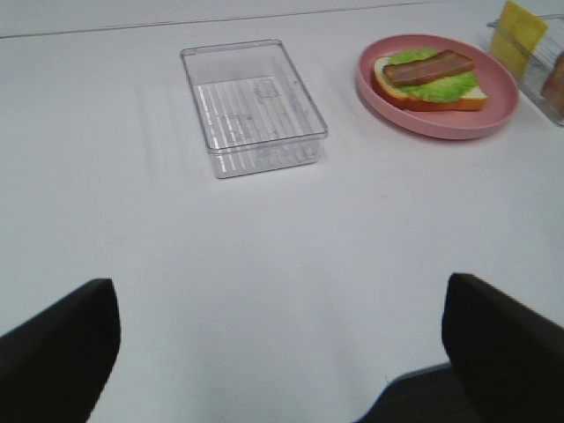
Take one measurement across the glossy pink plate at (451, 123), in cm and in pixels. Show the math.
Actual size ≈ 20.5 cm
Edges: (359, 67), (515, 106)
Size in the image = √((515 − 359)² + (106 − 67)²) = 161 px
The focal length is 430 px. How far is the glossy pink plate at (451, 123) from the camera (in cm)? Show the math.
Distance from the camera = focal length × actual size / size in the image = 430 × 20.5 / 161 = 54.8 cm
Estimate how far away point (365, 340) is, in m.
0.368
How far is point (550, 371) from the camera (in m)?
0.078
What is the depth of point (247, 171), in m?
0.482
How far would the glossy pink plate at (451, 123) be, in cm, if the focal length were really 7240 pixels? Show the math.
Distance from the camera = focal length × actual size / size in the image = 7240 × 20.5 / 161 = 921.9 cm
